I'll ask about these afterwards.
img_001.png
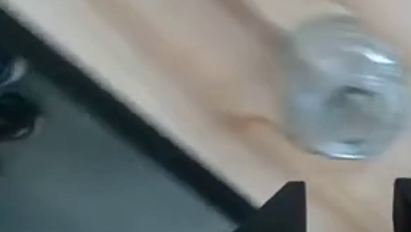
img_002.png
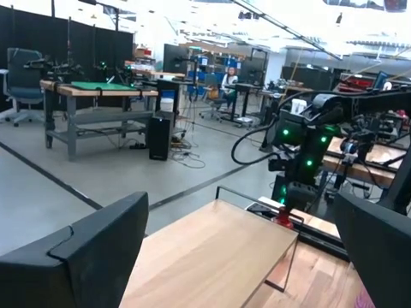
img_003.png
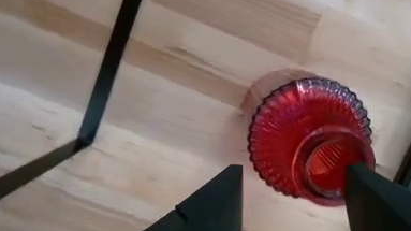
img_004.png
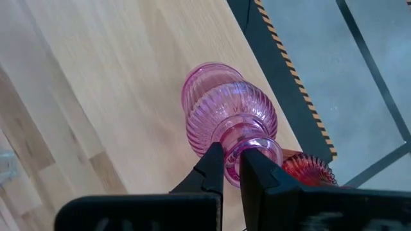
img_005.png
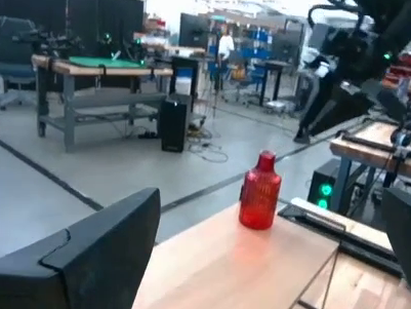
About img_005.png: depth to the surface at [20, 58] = 429 centimetres
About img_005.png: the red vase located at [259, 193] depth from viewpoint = 52 centimetres
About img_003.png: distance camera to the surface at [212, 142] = 25 centimetres
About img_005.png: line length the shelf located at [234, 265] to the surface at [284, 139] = 438 centimetres
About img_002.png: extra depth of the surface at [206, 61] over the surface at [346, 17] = 89 centimetres
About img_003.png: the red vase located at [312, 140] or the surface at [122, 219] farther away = the surface at [122, 219]
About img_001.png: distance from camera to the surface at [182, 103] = 30 centimetres
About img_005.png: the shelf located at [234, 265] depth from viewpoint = 46 centimetres
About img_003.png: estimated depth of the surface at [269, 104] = 14 centimetres
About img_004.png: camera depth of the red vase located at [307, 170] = 15 centimetres
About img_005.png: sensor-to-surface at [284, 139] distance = 467 centimetres
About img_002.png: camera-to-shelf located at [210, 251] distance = 46 centimetres
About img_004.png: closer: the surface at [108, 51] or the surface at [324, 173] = the surface at [324, 173]
